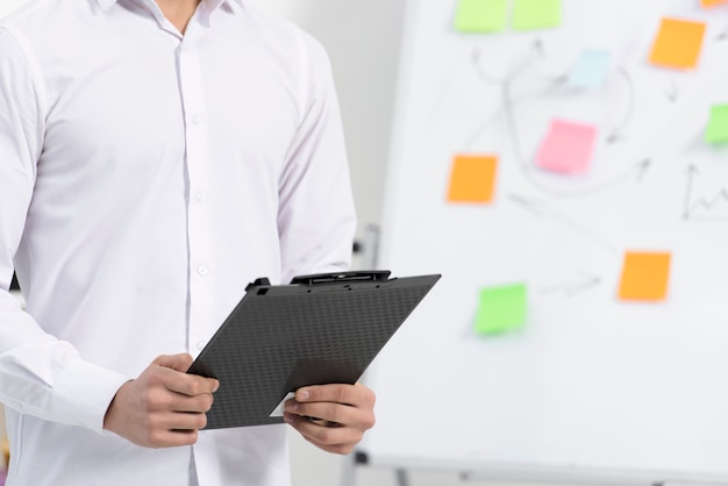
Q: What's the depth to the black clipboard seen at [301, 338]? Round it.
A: Looks like 1.72 meters.
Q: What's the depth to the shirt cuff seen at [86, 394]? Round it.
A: Looks like 1.75 meters.
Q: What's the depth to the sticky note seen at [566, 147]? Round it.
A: Looks like 2.68 meters.
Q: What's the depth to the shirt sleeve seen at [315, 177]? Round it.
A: Looks like 2.05 meters.
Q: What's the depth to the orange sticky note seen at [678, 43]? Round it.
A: Looks like 2.66 meters.
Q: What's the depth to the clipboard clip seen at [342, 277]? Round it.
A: Looks like 1.70 meters.
